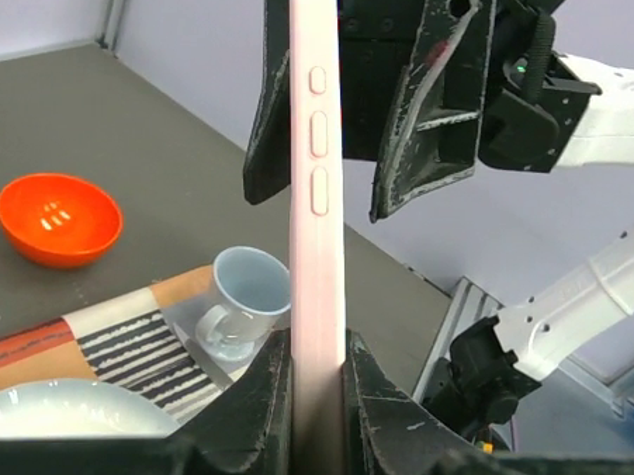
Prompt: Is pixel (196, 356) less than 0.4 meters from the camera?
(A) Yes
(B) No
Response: (B) No

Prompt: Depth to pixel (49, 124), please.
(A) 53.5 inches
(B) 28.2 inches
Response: (B) 28.2 inches

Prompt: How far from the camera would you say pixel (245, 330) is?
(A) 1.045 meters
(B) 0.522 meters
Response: (B) 0.522 meters

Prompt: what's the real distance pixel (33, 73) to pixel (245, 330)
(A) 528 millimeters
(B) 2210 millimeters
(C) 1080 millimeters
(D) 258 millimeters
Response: (A) 528 millimeters

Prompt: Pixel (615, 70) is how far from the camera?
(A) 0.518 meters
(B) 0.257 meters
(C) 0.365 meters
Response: (C) 0.365 meters

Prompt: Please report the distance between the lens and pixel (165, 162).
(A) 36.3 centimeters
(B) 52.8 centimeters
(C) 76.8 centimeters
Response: (C) 76.8 centimeters

